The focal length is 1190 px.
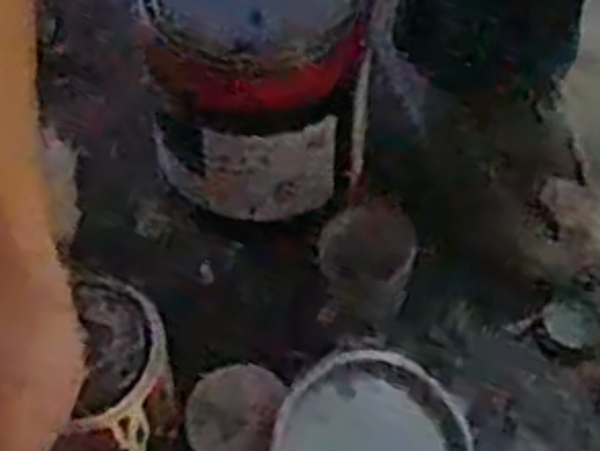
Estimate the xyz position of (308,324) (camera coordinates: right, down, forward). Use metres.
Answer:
(0.006, 0.069, 0.838)

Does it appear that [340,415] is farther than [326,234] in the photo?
No

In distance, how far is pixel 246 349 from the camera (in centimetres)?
84.1

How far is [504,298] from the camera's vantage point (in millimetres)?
829

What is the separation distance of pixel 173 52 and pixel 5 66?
43.8cm

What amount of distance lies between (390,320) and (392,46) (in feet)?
0.650

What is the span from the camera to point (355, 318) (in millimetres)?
824

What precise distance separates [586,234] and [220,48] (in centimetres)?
29.3

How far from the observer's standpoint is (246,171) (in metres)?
0.808

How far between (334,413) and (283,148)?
174 mm

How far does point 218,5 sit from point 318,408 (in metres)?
0.272

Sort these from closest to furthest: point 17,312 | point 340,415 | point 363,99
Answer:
1. point 17,312
2. point 340,415
3. point 363,99

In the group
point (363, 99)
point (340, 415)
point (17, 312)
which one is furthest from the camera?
point (363, 99)

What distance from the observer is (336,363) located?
0.744 metres

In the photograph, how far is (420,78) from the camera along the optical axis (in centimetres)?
85.3

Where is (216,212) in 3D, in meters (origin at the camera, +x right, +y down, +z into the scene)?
(-0.062, -0.010, 0.877)

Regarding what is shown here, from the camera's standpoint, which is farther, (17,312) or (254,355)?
(254,355)

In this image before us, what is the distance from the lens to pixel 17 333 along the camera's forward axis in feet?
1.066

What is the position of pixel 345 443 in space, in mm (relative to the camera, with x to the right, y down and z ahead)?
(28, 134, 741)

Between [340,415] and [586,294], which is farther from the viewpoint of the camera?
[586,294]

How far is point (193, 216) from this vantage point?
0.879 m

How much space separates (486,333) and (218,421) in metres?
0.197

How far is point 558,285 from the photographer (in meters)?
0.837
